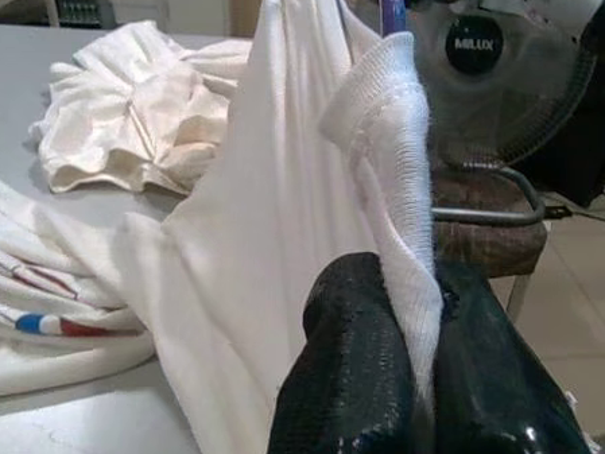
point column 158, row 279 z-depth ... 33 centimeters
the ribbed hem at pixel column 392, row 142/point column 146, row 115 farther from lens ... point column 146, row 115
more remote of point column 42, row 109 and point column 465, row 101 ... point column 465, row 101
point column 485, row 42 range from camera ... 89 centimeters
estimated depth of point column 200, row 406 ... 27 centimeters
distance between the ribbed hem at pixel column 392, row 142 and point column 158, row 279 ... 27 centimeters
